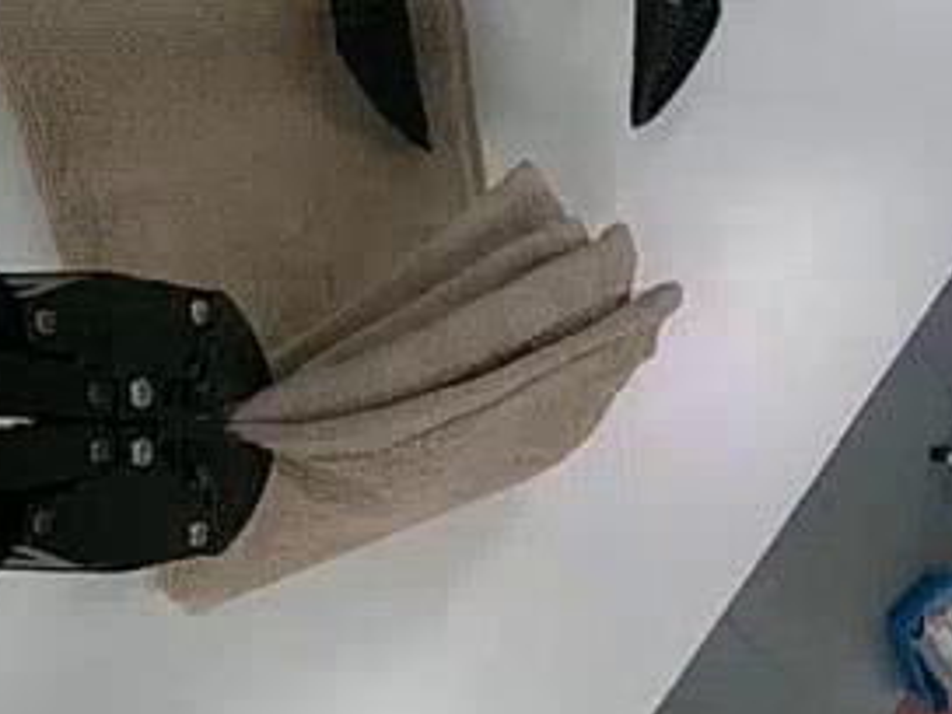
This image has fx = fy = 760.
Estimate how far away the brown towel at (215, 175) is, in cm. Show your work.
Actual size ~ 17.2 cm
Edge pixels: (36, 175), (481, 175)
Size in the image = 481 - 36 = 445 px
Distance from the camera = focal length * actual size / size in the image = 760 * 17.2 / 445 = 29.4 cm
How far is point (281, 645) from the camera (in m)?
0.345
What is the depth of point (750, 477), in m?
0.464
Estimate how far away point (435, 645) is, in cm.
38.0
